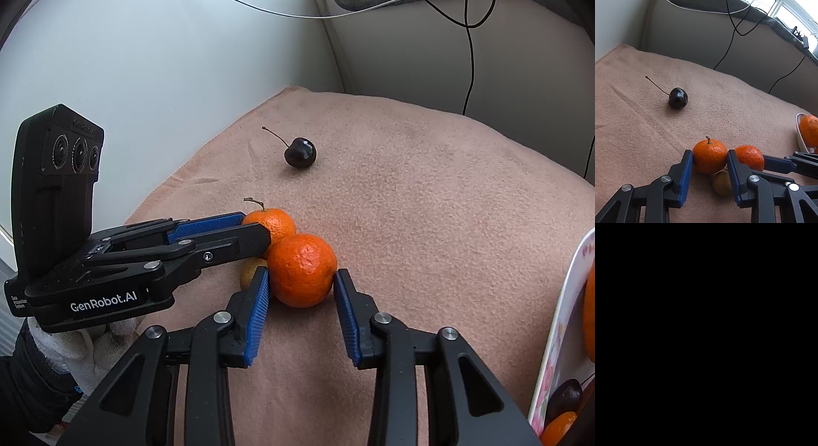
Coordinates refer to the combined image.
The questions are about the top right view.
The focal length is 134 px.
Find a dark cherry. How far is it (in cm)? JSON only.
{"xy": [678, 100], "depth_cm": 16.3}
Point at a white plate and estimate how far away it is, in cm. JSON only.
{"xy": [800, 140], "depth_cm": 20.7}
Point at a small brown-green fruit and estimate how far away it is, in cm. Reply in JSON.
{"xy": [721, 183], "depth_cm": 11.5}
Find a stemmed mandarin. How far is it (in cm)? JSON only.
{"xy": [709, 156], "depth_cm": 11.5}
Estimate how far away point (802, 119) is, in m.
0.241
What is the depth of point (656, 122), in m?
0.147
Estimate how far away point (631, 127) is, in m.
0.129
